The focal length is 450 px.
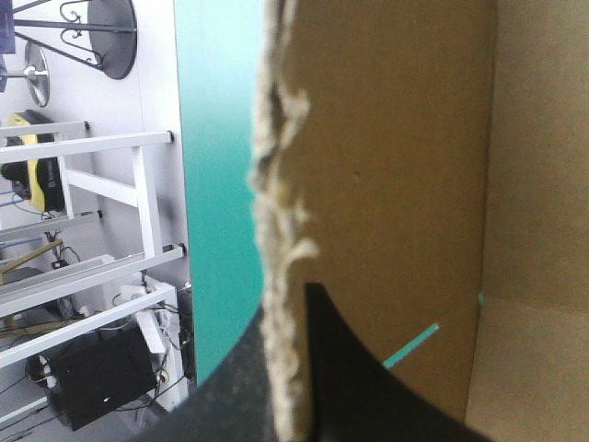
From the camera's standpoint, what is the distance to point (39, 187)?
3002 mm

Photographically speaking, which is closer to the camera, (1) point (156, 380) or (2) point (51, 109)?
(1) point (156, 380)

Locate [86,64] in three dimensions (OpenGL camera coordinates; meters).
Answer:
(-1.145, 0.745, -2.562)

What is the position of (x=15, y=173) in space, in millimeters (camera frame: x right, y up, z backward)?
(-1825, 164, -3040)

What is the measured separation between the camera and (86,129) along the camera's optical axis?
273.0cm

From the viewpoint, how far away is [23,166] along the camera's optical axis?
3.052 meters

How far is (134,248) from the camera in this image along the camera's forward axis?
2529 millimetres

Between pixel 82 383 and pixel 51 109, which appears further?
pixel 51 109

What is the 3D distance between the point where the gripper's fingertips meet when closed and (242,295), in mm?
432

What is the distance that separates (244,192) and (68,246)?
10.526 feet

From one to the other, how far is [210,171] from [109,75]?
2.084 m

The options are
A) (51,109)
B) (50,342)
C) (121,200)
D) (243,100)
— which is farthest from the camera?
(51,109)

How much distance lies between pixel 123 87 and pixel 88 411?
4.923 feet

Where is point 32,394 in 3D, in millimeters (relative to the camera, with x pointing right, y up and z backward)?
(-1171, -888, -2081)

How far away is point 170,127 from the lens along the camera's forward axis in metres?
2.073

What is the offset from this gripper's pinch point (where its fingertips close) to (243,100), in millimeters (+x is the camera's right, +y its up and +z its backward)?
(-51, 132, -348)

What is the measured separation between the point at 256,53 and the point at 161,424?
0.415m

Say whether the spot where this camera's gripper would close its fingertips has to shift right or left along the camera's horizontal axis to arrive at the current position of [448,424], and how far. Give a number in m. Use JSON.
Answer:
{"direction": "right", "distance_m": 0.019}

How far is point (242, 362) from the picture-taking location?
8.0cm

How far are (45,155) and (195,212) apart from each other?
1.382 m

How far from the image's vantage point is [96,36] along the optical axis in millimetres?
2349

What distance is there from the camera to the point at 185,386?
2248mm

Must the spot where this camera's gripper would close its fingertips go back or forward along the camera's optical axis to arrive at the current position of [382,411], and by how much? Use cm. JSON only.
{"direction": "back", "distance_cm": 5.5}

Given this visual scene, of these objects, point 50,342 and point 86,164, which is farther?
point 86,164

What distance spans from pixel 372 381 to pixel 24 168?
3490mm

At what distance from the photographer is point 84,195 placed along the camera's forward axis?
2826 millimetres

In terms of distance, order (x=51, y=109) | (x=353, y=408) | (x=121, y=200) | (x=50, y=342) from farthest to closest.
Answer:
(x=51, y=109), (x=121, y=200), (x=50, y=342), (x=353, y=408)
